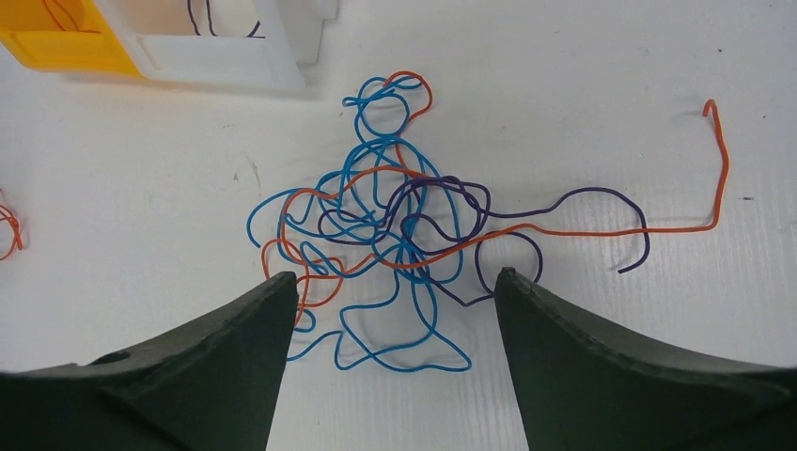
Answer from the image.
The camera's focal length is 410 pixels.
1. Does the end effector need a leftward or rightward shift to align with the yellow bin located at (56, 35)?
left
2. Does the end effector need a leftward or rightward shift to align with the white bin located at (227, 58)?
left
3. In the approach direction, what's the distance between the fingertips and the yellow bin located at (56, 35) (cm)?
19.1
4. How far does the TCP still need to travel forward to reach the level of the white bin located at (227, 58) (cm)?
14.4
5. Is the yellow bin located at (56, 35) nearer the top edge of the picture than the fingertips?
yes
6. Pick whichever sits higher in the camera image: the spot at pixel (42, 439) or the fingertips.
the fingertips
